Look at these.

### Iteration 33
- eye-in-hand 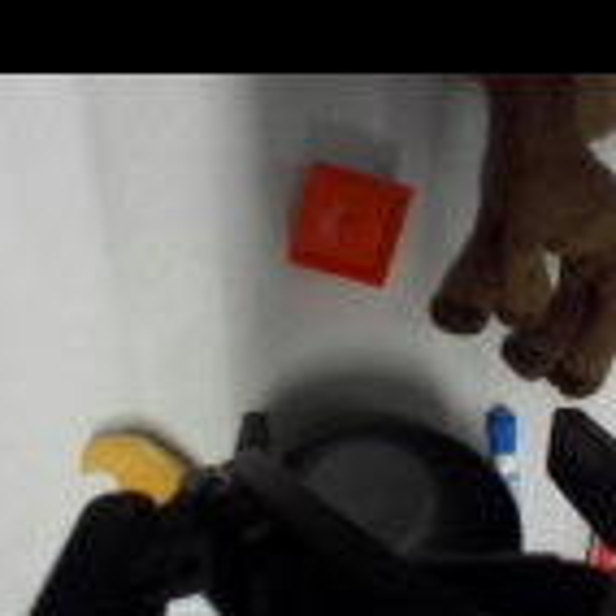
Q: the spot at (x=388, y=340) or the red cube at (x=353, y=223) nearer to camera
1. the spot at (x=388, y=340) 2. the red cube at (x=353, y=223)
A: 2
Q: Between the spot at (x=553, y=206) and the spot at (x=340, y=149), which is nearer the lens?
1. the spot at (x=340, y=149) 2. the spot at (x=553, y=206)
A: 2

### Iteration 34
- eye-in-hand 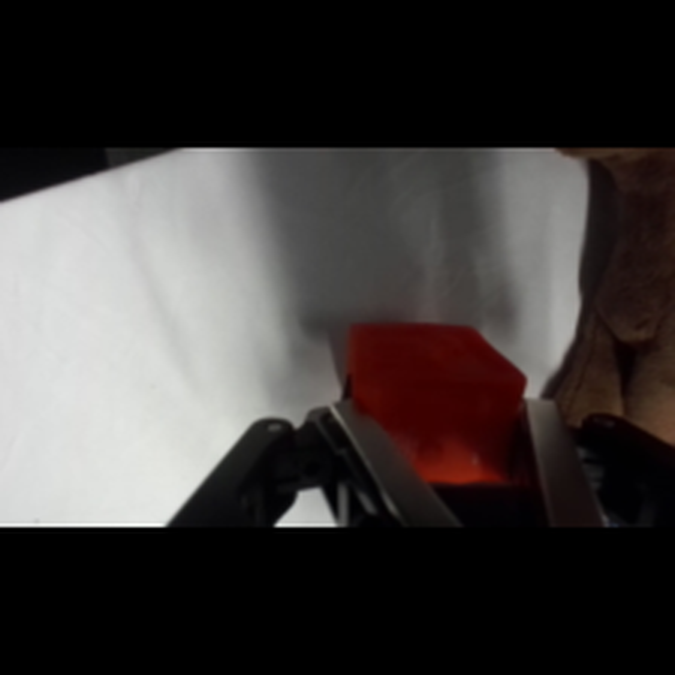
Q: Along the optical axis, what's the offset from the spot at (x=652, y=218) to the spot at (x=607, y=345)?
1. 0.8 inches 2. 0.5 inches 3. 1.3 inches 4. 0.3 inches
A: 3
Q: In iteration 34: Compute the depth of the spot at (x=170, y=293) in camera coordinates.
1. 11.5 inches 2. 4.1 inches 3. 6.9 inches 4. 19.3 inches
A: 3
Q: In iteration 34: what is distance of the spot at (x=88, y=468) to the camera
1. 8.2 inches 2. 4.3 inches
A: 1
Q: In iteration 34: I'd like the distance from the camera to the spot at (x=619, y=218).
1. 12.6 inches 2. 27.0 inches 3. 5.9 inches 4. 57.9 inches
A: 3
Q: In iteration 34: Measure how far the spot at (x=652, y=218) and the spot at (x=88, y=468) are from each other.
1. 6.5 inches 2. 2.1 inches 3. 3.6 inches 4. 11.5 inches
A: 4
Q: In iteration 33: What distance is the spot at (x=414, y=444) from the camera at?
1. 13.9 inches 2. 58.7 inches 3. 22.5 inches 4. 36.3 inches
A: 1
